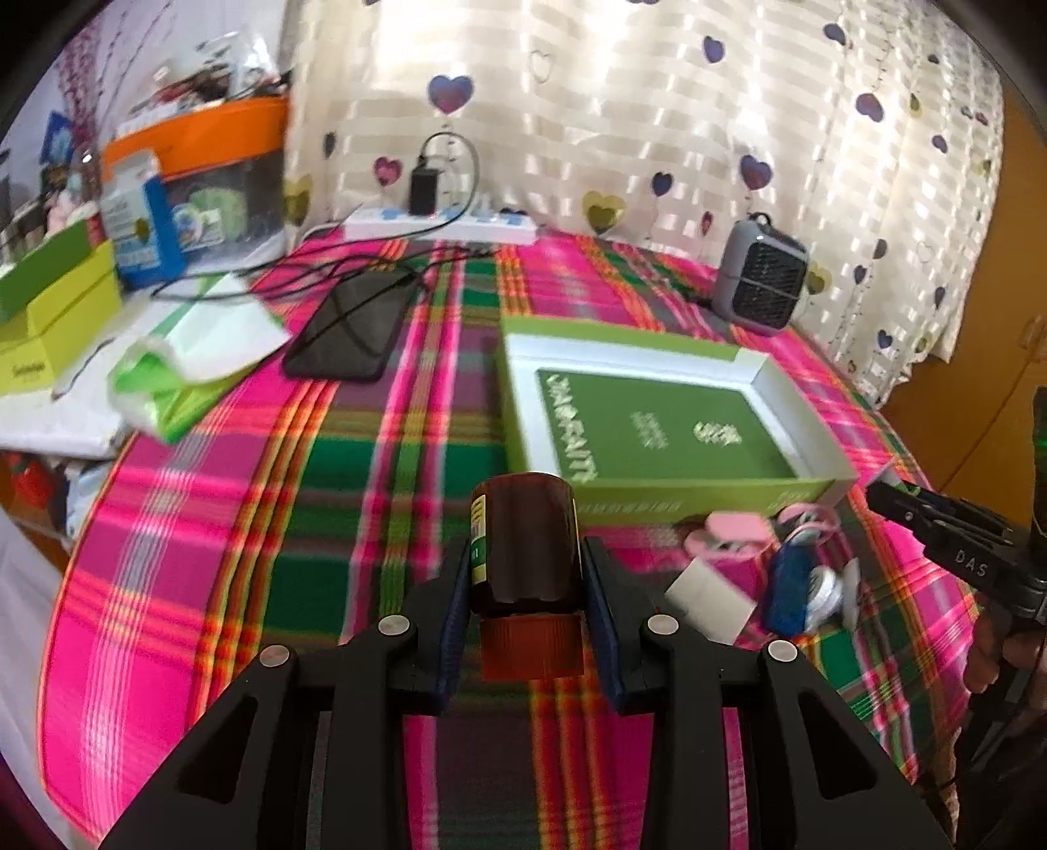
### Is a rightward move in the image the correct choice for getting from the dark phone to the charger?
yes

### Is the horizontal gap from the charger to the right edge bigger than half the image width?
no

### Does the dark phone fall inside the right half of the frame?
no

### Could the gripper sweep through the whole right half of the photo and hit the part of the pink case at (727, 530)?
yes

